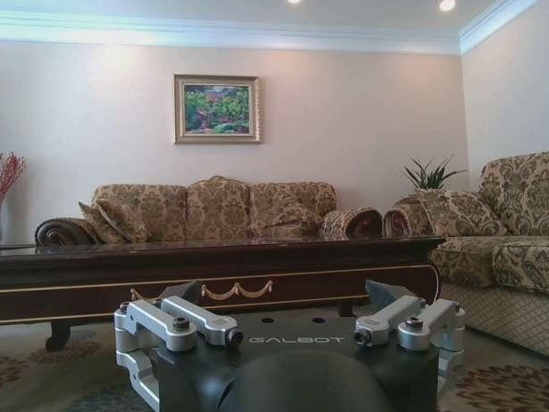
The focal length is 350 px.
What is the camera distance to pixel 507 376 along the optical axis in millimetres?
1201

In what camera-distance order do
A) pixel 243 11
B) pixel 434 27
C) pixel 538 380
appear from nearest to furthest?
pixel 538 380 → pixel 243 11 → pixel 434 27

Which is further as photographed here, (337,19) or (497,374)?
(337,19)

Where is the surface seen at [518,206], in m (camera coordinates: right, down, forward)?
(1.392, 0.003, 1.994)

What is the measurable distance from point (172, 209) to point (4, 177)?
1.403 meters

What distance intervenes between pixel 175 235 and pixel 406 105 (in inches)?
100.55

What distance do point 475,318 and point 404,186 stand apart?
1980mm

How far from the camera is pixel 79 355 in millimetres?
1542

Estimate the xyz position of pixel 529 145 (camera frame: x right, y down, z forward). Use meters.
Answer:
(2.106, -0.504, 2.892)

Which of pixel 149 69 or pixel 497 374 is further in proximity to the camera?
pixel 149 69

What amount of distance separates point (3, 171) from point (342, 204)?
9.510ft

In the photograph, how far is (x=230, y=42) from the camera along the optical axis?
10.602 ft

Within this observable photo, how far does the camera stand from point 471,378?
1193mm

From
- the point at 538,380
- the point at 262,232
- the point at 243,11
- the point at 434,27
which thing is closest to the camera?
the point at 538,380

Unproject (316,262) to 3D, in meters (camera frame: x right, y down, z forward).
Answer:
(0.139, 0.186, 1.151)

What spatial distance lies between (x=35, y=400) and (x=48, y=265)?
516 millimetres

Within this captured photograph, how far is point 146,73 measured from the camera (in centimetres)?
309.5

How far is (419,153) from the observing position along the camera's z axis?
11.371ft

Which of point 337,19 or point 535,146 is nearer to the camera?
point 535,146

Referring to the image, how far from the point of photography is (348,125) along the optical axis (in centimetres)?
336.8

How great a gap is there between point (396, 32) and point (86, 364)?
3.726 metres

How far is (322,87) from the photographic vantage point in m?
3.357

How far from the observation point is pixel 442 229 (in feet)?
6.269
